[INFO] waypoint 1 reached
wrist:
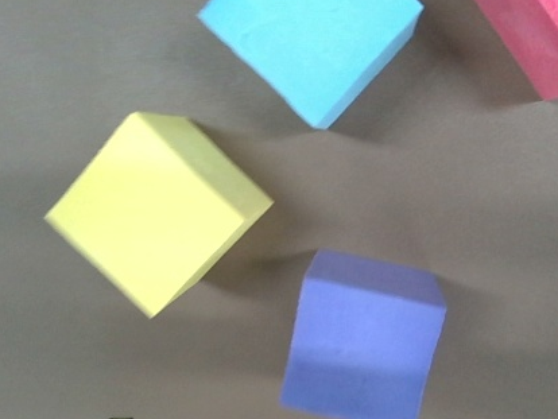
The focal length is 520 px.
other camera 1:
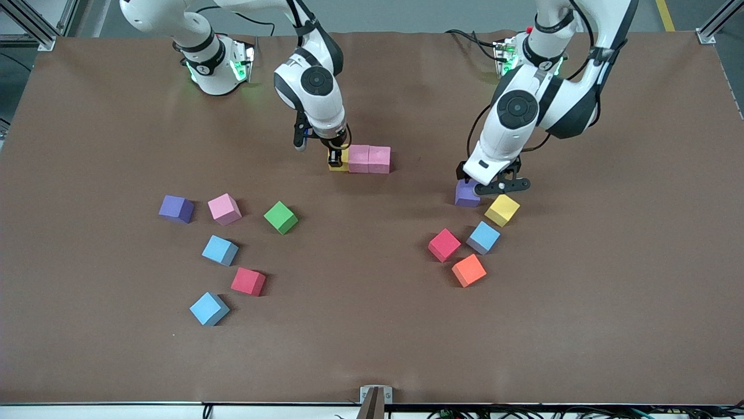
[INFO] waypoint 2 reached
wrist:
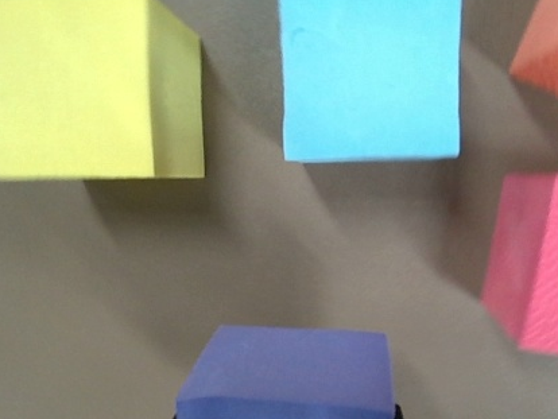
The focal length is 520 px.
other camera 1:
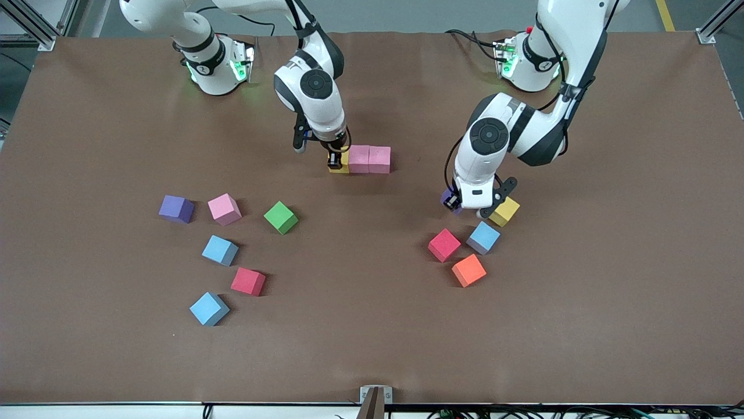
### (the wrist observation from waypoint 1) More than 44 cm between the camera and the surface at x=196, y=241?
no

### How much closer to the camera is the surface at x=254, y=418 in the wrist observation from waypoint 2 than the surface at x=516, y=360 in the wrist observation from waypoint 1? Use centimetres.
12.7 cm

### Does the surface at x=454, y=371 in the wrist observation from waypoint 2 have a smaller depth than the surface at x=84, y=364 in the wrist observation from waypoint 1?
yes

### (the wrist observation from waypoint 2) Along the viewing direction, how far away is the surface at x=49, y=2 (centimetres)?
18.8 cm

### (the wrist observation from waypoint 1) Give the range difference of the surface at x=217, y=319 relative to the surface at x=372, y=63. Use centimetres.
8.3 cm

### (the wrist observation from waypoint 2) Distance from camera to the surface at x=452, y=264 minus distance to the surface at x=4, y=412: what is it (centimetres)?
-3.9 cm

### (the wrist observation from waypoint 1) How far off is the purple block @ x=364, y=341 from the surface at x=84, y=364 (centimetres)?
17.8 cm

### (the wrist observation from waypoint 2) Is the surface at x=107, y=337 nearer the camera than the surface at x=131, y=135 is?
no

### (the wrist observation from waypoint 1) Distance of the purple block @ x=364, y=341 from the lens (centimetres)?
21.1 cm

